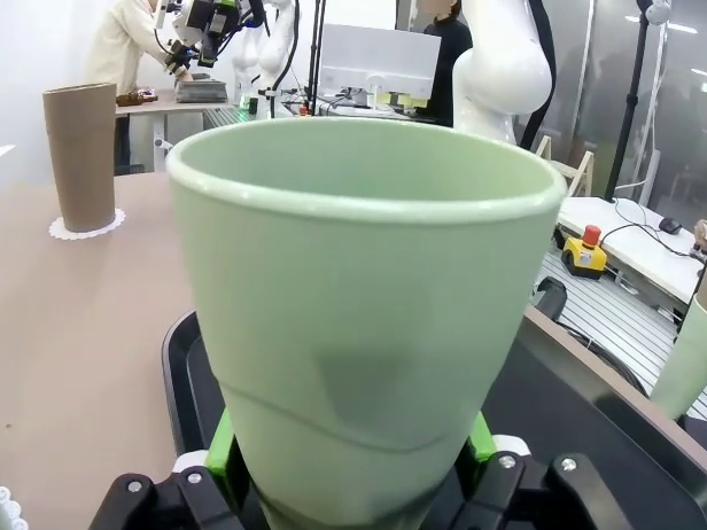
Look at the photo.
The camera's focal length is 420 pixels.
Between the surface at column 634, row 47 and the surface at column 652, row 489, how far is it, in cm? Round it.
289 cm.
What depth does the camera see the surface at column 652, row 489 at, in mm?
171 mm.
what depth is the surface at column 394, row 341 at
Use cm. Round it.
6 cm.
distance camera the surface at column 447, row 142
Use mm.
104 mm.
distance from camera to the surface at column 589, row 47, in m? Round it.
2.30 m.
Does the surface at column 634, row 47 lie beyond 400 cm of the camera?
No.
